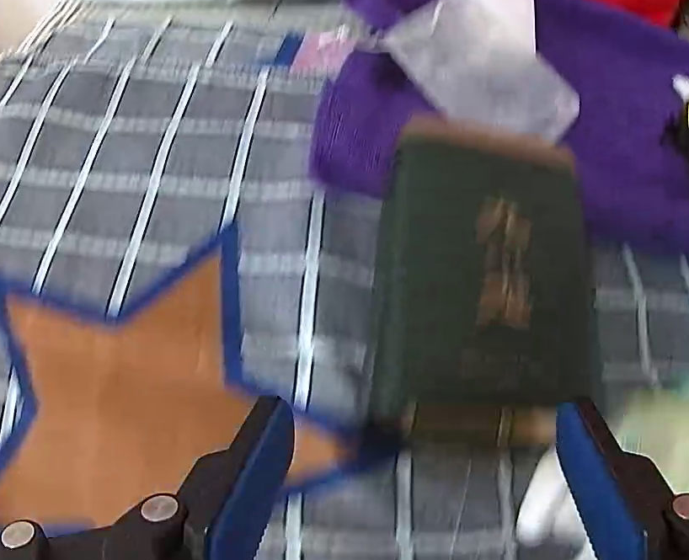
Farther one, the dark green book @ (486, 287) or the purple towel @ (604, 93)?
=> The purple towel lies farther out.
What's the camera depth reading for the spot at (305, 156)?
=> 26.0 centimetres or so.
Is it more than 10 centimetres from the camera to the spot at (444, 12)?
=> Yes
Which is the more distant of the spot at (655, 31) and the checked bed @ (98, 161)?
=> It's the spot at (655, 31).
Checking: how far is the checked bed @ (98, 161) from the dark green book @ (486, 287)?
=> roughly 20.8 centimetres
How far does the spot at (20, 477) lie from the point of view of this shot?
=> Its depth is about 17.4 centimetres.
Looking at this photo, what's the depth of the spot at (386, 385)?
=> Close to 15.2 centimetres.
What depth does the camera see the spot at (296, 120) at?
=> Maybe 27.2 centimetres.
